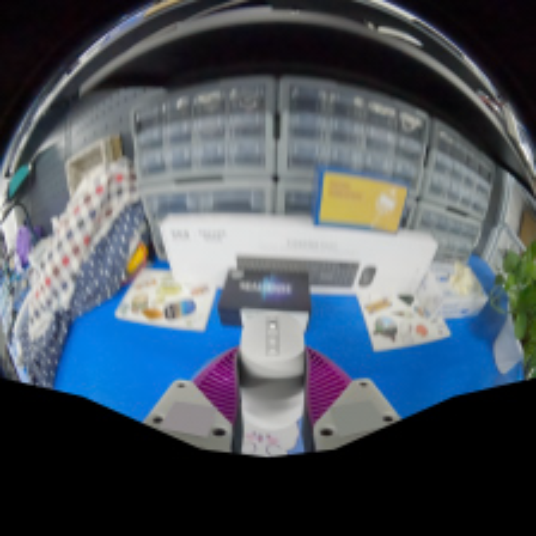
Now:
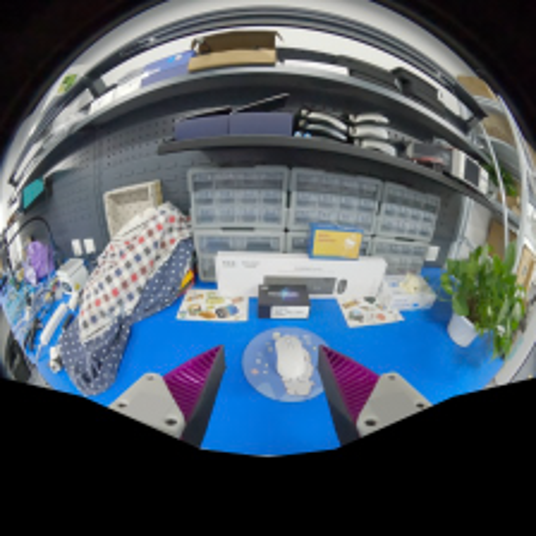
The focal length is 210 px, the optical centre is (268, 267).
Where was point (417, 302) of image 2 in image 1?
[467, 308]
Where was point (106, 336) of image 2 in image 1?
[46, 335]
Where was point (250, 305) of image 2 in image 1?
[214, 300]
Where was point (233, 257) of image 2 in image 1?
[186, 224]
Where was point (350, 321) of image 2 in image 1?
[377, 339]
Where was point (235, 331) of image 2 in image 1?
[185, 343]
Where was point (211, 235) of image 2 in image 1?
[162, 193]
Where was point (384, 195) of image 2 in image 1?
[433, 137]
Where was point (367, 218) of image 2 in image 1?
[410, 169]
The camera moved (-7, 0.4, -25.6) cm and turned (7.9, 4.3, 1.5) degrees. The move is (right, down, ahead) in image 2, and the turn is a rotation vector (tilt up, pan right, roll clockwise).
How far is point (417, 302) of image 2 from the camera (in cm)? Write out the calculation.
In image 1: (467, 308)
Lens distortion: too large to triangulate
Estimated depth: about 57.2 cm
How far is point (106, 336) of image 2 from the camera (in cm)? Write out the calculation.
In image 1: (46, 335)
Lens distortion: too large to triangulate
Estimated depth: about 40.7 cm
